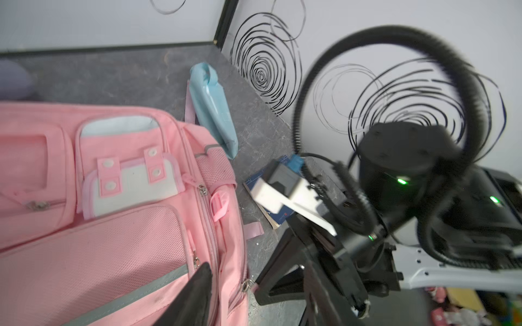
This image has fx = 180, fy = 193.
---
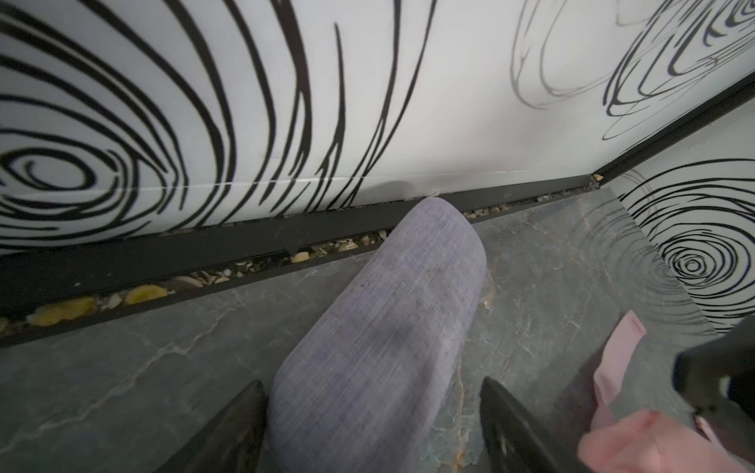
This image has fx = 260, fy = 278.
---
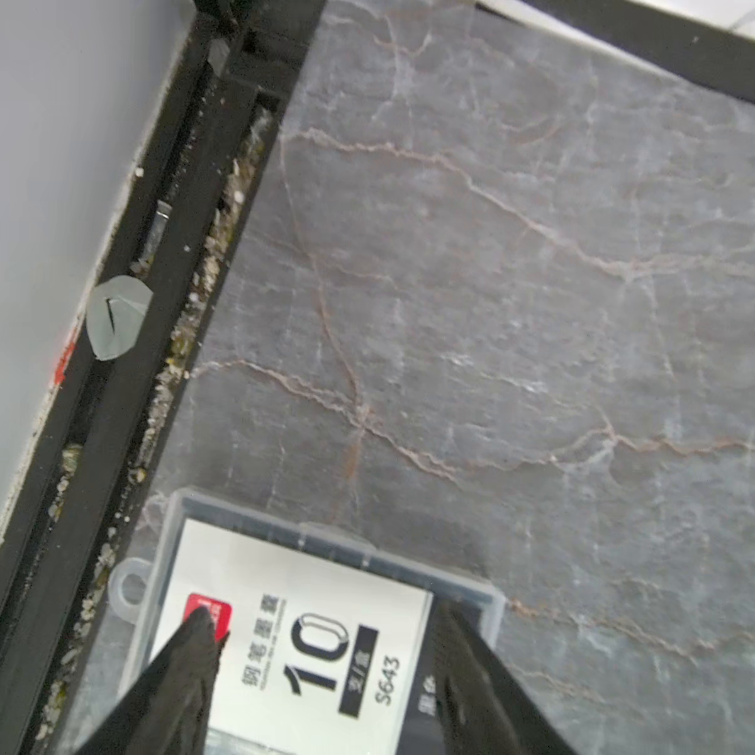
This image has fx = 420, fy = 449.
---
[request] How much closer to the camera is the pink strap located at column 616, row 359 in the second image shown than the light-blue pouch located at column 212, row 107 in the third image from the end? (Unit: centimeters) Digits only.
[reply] 19
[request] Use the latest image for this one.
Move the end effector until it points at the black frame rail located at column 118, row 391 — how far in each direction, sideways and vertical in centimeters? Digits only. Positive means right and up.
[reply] -7, 2
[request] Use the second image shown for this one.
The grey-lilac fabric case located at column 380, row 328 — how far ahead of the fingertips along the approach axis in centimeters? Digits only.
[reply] 2
